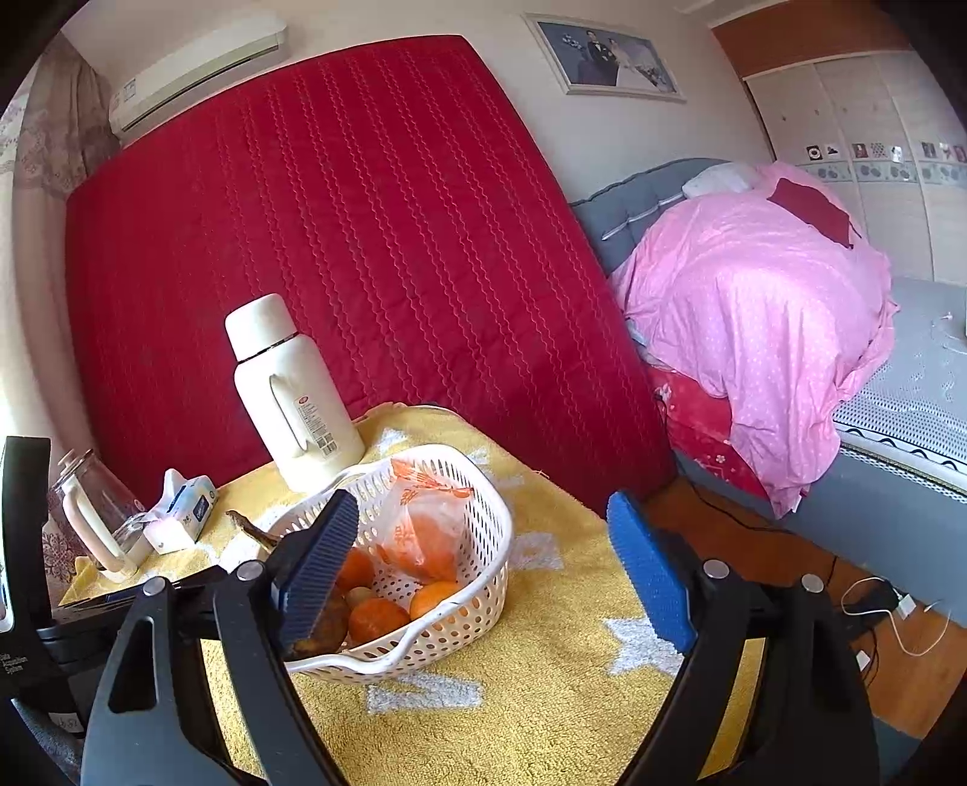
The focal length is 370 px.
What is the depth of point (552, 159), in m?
1.361
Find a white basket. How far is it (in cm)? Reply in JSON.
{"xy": [431, 626], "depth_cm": 14.0}
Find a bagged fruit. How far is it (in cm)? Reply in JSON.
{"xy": [421, 522], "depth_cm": 22.6}
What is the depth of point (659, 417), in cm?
112.9
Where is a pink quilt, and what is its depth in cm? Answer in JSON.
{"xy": [737, 293], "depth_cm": 73.9}
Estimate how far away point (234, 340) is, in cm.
38.3
